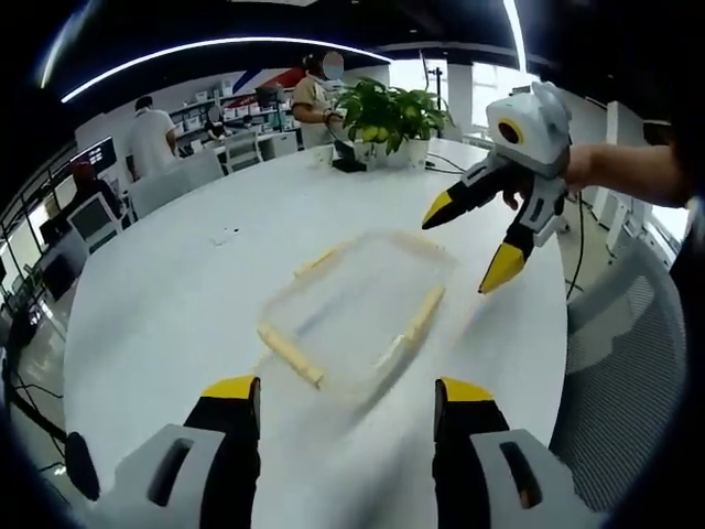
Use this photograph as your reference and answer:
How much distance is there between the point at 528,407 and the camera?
0.147m

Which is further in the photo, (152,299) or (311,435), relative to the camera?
(152,299)

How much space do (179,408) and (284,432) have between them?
0.120 metres

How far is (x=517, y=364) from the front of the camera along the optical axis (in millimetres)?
187

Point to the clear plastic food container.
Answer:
(358, 303)

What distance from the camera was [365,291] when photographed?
28.6 centimetres

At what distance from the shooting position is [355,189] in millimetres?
572

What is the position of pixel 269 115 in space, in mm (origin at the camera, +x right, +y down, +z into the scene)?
(-1688, -3321, 3907)

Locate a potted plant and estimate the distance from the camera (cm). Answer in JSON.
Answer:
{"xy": [391, 110], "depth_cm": 58.0}

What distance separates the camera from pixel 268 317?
10.14 inches

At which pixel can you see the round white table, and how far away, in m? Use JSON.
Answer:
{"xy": [165, 298], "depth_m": 0.286}

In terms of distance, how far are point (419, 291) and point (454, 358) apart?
0.100 metres

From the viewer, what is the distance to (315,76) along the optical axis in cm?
119.4

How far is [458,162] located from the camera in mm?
861

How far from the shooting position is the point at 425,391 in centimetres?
18.2

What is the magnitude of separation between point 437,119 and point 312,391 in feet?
2.562

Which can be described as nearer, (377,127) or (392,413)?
(392,413)

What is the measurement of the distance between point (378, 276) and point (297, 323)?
122mm

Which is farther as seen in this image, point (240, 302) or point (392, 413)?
point (240, 302)

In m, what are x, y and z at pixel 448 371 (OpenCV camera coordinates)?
(0.096, 0.096, 0.195)
